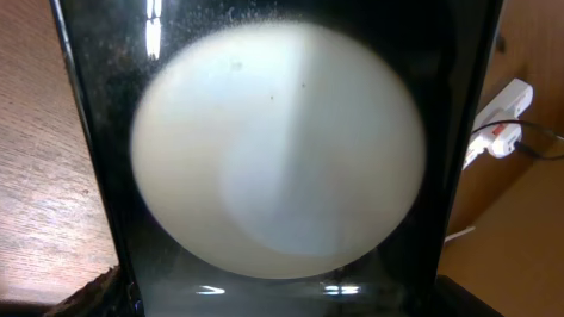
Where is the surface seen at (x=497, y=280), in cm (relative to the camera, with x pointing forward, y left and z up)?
(82.1, -46.3, -26.2)

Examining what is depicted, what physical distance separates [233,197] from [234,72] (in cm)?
2.5

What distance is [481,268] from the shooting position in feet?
2.781

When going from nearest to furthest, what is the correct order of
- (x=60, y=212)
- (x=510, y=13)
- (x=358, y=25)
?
1. (x=358, y=25)
2. (x=60, y=212)
3. (x=510, y=13)

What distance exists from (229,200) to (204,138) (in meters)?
0.014

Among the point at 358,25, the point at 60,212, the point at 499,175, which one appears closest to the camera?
the point at 358,25

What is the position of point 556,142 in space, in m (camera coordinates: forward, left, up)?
(0.876, -0.630, 0.037)

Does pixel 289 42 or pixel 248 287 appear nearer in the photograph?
pixel 289 42

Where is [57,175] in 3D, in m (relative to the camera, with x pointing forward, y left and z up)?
(0.266, 0.154, -0.012)

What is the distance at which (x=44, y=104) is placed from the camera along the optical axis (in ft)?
0.765

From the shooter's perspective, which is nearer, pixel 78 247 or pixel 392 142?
pixel 392 142

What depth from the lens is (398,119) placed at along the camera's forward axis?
0.072 metres

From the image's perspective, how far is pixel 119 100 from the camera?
0.234ft

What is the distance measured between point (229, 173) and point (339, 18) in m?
0.035

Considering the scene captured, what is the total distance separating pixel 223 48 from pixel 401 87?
0.105 ft

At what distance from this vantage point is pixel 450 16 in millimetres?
63

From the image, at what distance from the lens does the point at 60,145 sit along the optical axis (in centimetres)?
25.4

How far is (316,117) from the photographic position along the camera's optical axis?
0.071 m

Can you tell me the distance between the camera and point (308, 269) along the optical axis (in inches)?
3.47

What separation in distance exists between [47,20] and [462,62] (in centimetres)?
21.9

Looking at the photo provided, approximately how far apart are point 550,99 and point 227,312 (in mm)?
788

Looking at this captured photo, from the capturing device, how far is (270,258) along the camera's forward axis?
86 mm

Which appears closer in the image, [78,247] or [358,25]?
[358,25]
